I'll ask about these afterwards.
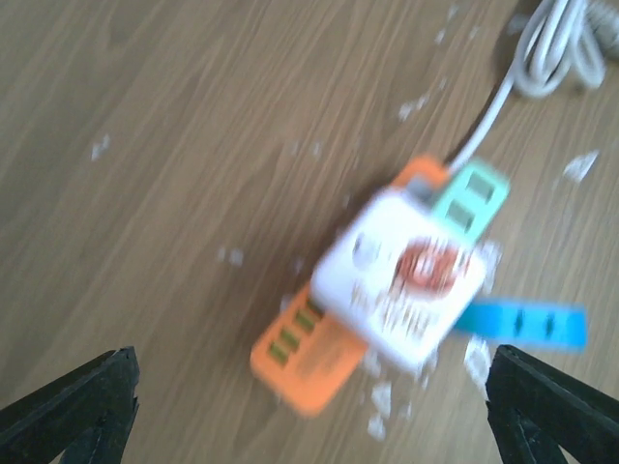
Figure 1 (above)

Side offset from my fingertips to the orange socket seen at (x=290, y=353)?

Left: 10 millimetres.

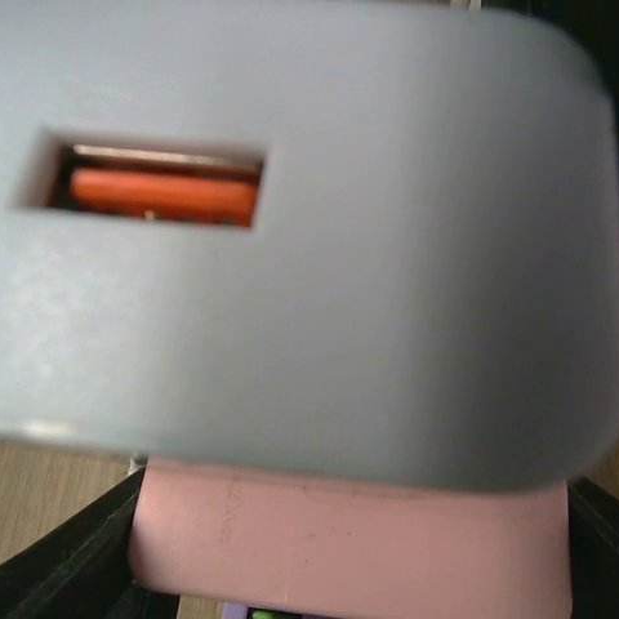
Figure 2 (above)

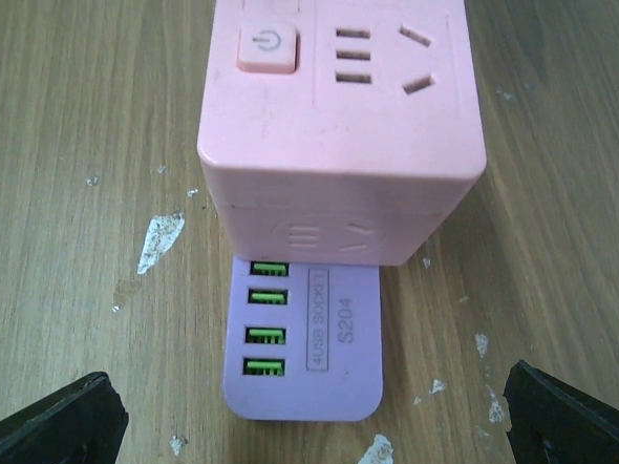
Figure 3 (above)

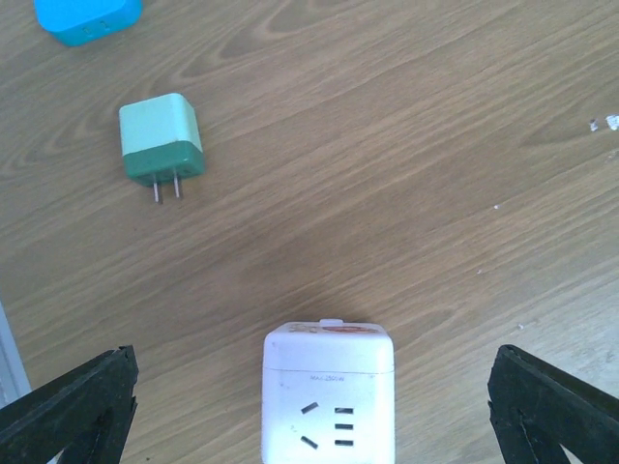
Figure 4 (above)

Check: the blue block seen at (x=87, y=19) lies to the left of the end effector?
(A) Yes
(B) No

A

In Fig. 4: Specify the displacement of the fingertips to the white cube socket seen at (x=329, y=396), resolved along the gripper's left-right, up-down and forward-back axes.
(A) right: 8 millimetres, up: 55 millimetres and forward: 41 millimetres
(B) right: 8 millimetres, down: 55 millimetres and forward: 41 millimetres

B

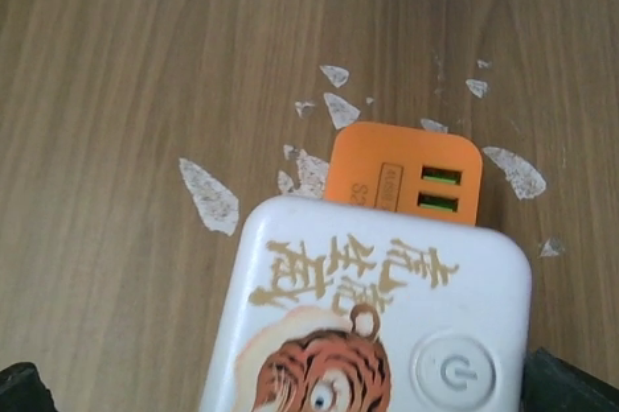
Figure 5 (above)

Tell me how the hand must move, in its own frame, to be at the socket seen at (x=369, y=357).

Right: 15 millimetres, up: 8 millimetres and forward: 0 millimetres.

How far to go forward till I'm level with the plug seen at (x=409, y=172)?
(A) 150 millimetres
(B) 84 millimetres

B

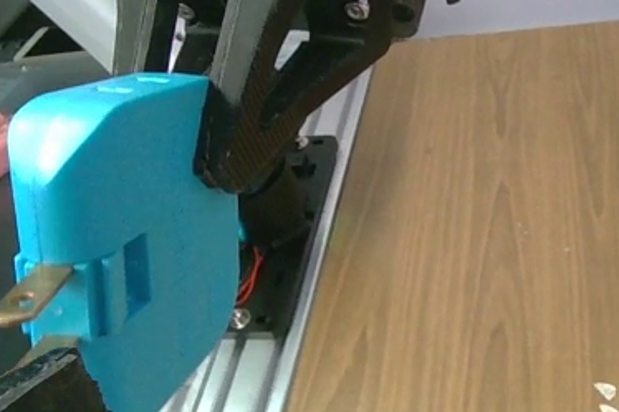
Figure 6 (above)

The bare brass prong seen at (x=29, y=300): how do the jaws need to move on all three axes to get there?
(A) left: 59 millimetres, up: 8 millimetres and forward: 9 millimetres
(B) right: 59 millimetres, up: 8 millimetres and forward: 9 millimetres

A

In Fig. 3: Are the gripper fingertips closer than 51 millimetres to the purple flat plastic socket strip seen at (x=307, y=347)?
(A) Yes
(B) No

A

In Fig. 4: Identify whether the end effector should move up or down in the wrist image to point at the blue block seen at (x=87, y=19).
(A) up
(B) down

A

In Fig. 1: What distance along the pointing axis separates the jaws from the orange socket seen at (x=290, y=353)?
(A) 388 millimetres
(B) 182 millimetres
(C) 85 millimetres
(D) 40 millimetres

C

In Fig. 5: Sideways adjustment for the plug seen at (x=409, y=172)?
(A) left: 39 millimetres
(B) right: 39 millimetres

B

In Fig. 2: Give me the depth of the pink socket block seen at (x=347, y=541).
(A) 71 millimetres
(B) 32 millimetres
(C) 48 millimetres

A

